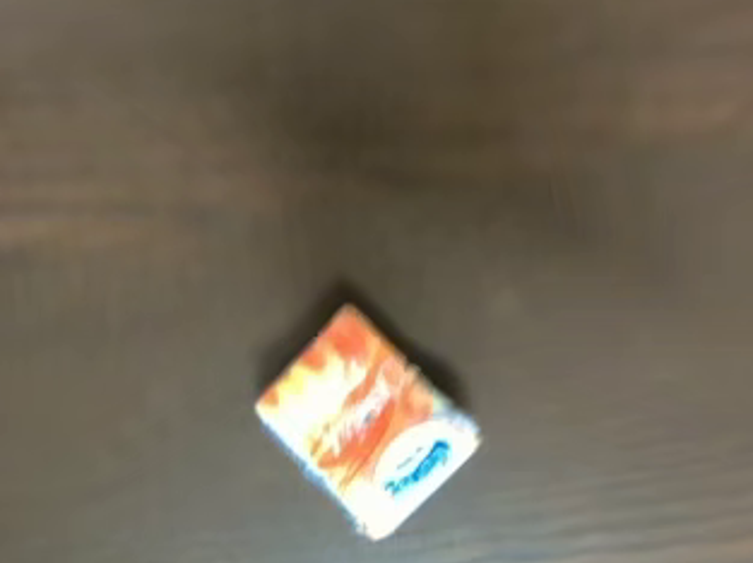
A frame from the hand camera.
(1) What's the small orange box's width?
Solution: Approximately 0.071 m
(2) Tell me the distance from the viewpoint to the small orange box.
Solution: Approximately 0.289 m
